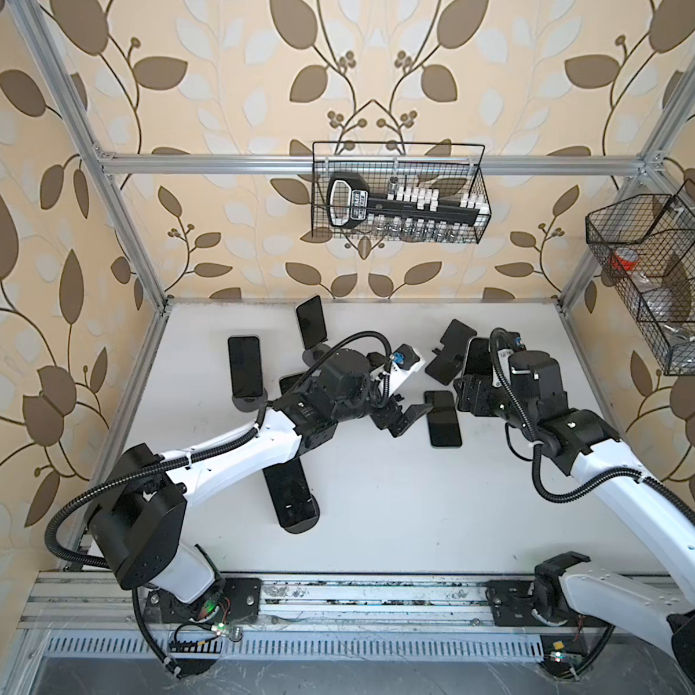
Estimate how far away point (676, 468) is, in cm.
87.0
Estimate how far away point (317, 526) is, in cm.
84.0
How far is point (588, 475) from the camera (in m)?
0.52
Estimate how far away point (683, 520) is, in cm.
45.1
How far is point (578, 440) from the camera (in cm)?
54.5
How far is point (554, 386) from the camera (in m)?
0.60
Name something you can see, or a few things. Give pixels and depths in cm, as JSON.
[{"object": "black phone", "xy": [247, 374], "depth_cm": 94.8}, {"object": "grey round stand front", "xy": [302, 526], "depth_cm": 78.7}]
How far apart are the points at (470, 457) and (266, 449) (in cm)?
57.9
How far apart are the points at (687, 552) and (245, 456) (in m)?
0.48
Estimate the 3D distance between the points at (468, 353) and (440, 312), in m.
0.46
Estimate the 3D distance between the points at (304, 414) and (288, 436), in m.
0.05
